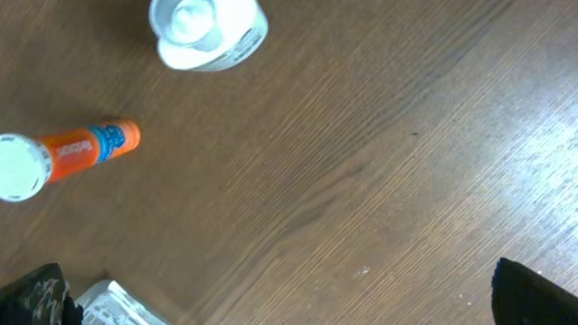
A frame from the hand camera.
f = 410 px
depth of pixel [308, 23]
(Unit: cm)
30.9 centimetres
Pixel [136, 61] and pixel [189, 154]: distance? (Unit: cm)
8.6 centimetres
Taking depth into account, what's the distance between pixel [548, 66] and pixel [315, 57]? (Unit: cm)
17.1 centimetres
Range to pixel [189, 154]? (Unit: cm)
33.3 centimetres
Camera-to-pixel [136, 61] range? (Unit: cm)
32.0 centimetres
If I drew a straight line from pixel [248, 300] to pixel [308, 23], how long would it be? (Unit: cm)
23.2 centimetres
distance from camera to pixel [248, 300]? (Unit: cm)
35.5 centimetres
How far off is pixel [154, 218] from whoever took this picture? (Unit: cm)
34.5 centimetres
